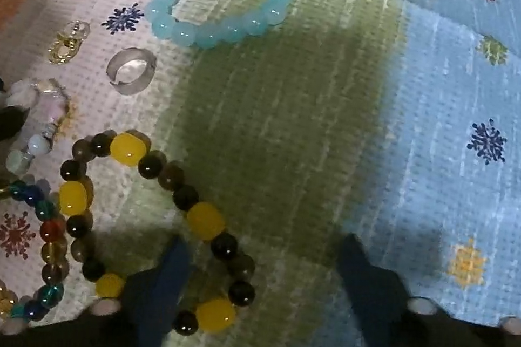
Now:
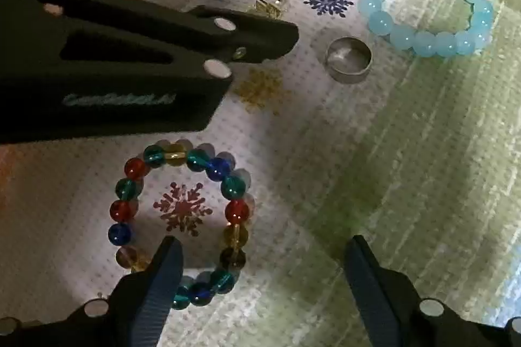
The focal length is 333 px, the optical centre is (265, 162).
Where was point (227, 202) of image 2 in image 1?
[41, 224]
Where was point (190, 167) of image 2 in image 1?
[14, 197]
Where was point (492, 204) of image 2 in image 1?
[301, 184]
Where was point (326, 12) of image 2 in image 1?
[119, 29]
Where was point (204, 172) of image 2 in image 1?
[24, 201]
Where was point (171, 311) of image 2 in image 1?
hidden
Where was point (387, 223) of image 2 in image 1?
[182, 223]
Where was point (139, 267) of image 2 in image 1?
out of view
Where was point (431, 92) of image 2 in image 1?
[218, 82]
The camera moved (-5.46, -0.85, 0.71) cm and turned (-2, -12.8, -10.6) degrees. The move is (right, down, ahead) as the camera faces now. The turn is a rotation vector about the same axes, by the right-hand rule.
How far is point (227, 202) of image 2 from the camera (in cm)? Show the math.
Same point in image 1: (41, 224)
Lens distortion: too large to triangulate
Estimated depth ≈ 12.9 cm
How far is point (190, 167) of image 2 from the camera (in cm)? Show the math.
Same point in image 1: (14, 197)
Lens distortion: too large to triangulate
Estimated depth ≈ 13.3 cm
